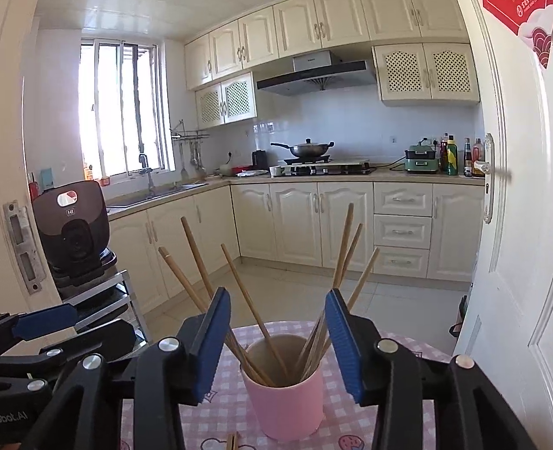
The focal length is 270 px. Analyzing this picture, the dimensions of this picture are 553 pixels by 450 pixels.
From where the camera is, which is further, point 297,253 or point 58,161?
point 297,253

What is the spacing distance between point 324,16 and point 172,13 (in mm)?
1265

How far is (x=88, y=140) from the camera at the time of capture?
5.642 feet

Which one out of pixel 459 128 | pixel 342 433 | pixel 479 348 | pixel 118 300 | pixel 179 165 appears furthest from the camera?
pixel 179 165

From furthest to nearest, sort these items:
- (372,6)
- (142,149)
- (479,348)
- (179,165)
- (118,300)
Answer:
1. (179,165)
2. (142,149)
3. (372,6)
4. (118,300)
5. (479,348)

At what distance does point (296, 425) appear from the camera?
0.221 meters

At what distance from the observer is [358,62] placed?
1.534 meters

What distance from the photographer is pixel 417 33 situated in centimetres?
129.4

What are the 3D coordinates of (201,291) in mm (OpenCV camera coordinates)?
(-586, 517, 1995)

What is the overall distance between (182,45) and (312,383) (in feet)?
10.103

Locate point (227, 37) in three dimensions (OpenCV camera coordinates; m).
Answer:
(-0.450, -1.739, 2.015)

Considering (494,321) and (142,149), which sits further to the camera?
(142,149)

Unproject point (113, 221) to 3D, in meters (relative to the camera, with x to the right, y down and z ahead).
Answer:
(-0.962, -0.025, 1.379)

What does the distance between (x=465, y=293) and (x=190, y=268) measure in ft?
6.558

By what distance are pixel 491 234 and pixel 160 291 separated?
184.4cm

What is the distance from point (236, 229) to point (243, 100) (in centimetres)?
119.2

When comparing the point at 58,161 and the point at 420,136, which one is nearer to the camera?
the point at 58,161

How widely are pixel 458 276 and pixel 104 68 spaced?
3.292 meters

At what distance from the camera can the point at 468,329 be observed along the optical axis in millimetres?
666

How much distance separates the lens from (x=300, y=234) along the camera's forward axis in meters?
2.073

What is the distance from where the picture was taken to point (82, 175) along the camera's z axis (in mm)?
1604

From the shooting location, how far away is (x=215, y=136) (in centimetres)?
280.4

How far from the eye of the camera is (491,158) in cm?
52.3
